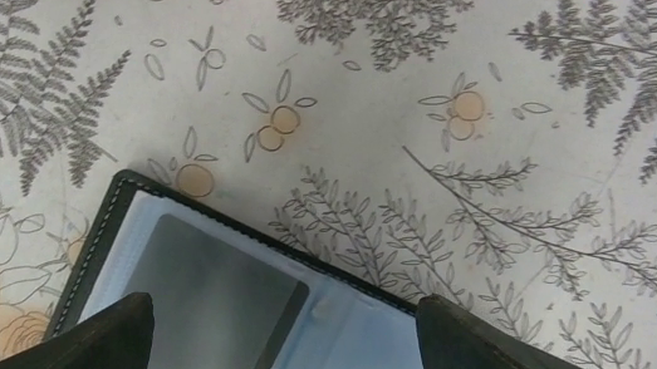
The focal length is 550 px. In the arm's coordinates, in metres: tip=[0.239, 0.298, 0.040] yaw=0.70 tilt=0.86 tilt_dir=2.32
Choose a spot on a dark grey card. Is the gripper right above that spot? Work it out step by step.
Dark grey card: pixel (228, 300)
Where the gripper would land: (289, 297)
Offset right in the image ~ -0.020 m
Offset up in the image ~ -0.002 m
Image right, in the arm's axes = (cos(yaw), sin(yaw)) = (cos(0.70), sin(0.70)) = (0.765, 0.644)
Image up, in the arm's axes = (-sin(yaw), cos(yaw)) = (-0.644, 0.765)
Move = offset right * image right + offset up * image up = -0.020 * (0.765, 0.644) + (-0.002) * (-0.644, 0.765) = (-0.014, -0.014) m
Goal = tip + move = (0.239, 0.298) + (-0.014, -0.014) = (0.225, 0.284) m
Distance to move = sqrt((-0.014)**2 + (-0.014)**2) = 0.01980 m
Lined up (within 0.02 m)? 0.01980 < 0.02, so yes
